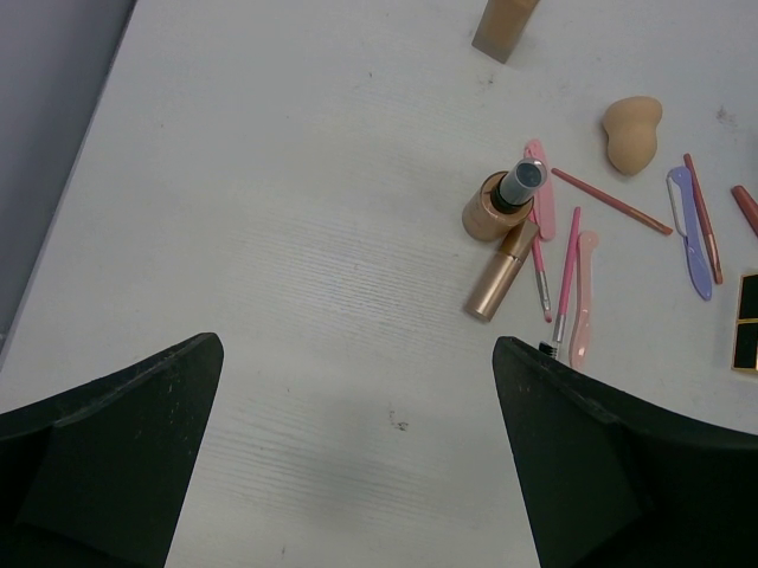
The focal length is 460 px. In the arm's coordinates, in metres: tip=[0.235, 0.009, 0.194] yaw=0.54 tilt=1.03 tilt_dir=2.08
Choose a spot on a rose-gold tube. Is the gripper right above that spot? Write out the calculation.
Rose-gold tube: pixel (506, 263)
Where the gripper would land: (352, 353)
Offset right in the picture: about 0.107 m
Offset up in the picture: about 0.063 m
Picture right, in the arm's axes = (cos(yaw), sin(yaw)) = (cos(0.54), sin(0.54)) = (0.858, 0.514)
Picture up, in the arm's axes = (-sin(yaw), cos(yaw)) = (-0.514, 0.858)
Move = offset right * picture right + offset up * picture up = 0.107 * (0.858, 0.514) + 0.063 * (-0.514, 0.858) = (0.059, 0.109) m
Goal = tip + move = (0.235, 0.009) + (0.059, 0.109) = (0.294, 0.118) m
Distance to move = sqrt(0.059^2 + 0.109^2) = 0.124 m
Lined up (within 0.02 m)? 0.124 >= 0.02, so no
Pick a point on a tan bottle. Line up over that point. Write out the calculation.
Tan bottle: pixel (501, 204)
Where the gripper would land: (352, 353)
Offset right in the picture: about 0.089 m
Offset up in the picture: about 0.091 m
Picture right, in the arm's axes = (cos(yaw), sin(yaw)) = (cos(0.54), sin(0.54)) = (0.858, 0.514)
Picture up, in the arm's axes = (-sin(yaw), cos(yaw)) = (-0.514, 0.858)
Move = offset right * picture right + offset up * picture up = 0.089 * (0.858, 0.514) + 0.091 * (-0.514, 0.858) = (0.030, 0.124) m
Goal = tip + move = (0.235, 0.009) + (0.030, 0.124) = (0.265, 0.133) m
Distance to move = sqrt(0.030^2 + 0.124^2) = 0.128 m
Lined up to begin with (within 0.02 m)? 0.128 >= 0.02, so no
